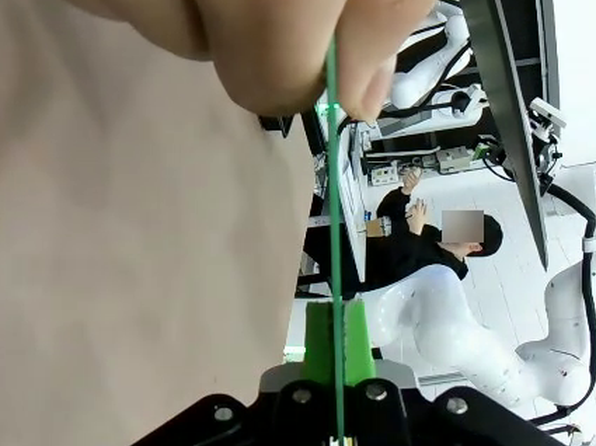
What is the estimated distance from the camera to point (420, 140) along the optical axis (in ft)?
17.470

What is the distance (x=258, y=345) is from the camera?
1.783ft

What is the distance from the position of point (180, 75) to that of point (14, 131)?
23.2 cm

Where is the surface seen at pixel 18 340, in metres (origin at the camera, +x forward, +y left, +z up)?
(0.221, 0.138, -0.059)

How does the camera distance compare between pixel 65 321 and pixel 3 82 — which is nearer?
pixel 3 82

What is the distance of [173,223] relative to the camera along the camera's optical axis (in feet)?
1.322

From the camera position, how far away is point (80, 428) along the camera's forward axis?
24.9 cm

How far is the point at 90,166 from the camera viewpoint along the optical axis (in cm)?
30.3

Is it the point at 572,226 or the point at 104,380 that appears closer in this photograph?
the point at 104,380

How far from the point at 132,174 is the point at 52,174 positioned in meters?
0.088

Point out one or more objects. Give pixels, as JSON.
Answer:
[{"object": "PCB", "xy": [335, 257]}]

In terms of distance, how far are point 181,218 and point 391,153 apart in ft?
16.881

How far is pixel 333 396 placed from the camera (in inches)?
4.43

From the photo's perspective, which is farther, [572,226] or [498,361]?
[572,226]

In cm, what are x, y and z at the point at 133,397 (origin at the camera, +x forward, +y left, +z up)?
(30.7, 10.8, -11.4)

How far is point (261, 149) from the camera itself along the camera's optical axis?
0.659 meters

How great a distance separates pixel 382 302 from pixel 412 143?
4.639 meters

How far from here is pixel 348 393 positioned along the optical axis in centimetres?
11.6
